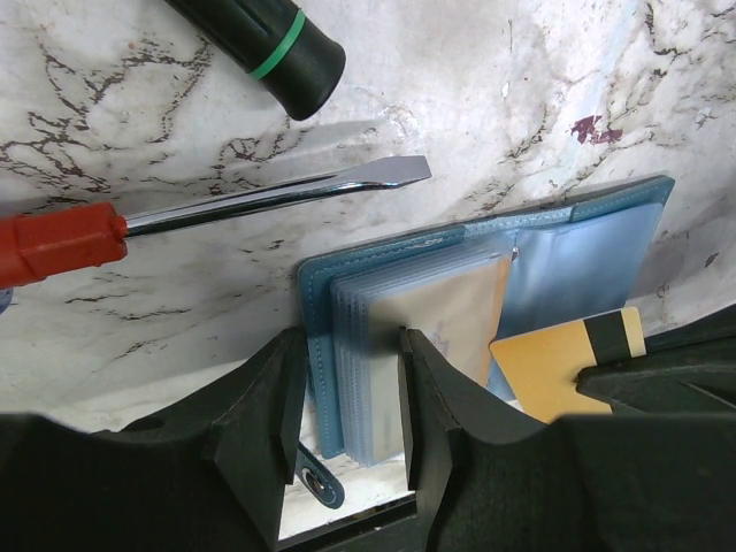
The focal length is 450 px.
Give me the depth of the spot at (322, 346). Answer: around 5.9 inches
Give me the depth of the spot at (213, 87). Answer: around 3.9 inches
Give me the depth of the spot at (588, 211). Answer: around 6.5 inches
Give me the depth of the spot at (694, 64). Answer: around 6.1 inches
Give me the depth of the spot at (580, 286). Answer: around 7.3 inches
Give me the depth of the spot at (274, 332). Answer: around 5.8 inches
